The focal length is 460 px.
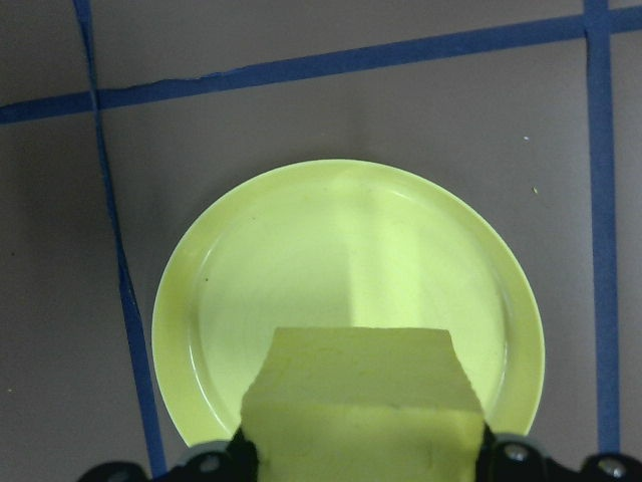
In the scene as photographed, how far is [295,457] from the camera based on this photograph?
0.125m

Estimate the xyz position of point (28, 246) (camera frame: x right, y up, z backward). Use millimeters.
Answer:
(-174, -4, -271)

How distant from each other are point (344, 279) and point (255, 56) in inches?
4.81

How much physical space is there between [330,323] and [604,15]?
196mm

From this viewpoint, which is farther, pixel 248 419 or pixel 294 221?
pixel 294 221

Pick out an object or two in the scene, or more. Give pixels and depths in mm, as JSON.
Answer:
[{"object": "yellow block", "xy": [361, 397], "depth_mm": 126}, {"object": "yellow plate", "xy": [351, 252], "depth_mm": 240}]

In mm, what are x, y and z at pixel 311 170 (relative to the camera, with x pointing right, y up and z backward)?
(-7, 35, -232)

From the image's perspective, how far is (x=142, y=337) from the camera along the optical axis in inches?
10.62

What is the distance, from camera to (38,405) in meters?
0.289

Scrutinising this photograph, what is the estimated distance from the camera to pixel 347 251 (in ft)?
0.787

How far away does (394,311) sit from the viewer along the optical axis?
0.242m

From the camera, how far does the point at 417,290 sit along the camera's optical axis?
23.8cm

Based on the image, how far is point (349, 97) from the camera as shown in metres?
0.231

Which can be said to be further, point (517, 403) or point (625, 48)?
point (517, 403)

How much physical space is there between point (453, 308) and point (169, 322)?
152 millimetres

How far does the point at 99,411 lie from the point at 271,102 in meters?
0.211

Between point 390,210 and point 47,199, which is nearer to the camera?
point 390,210

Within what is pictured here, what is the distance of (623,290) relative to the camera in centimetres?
22.9
